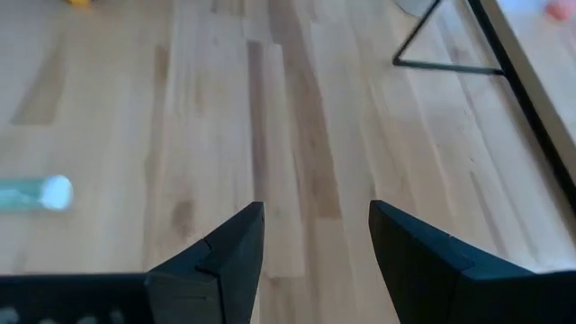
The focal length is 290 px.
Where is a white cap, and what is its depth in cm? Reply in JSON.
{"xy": [57, 196], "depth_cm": 22.6}
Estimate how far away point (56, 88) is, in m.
0.280
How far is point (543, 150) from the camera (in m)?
0.407
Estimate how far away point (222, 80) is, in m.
0.330
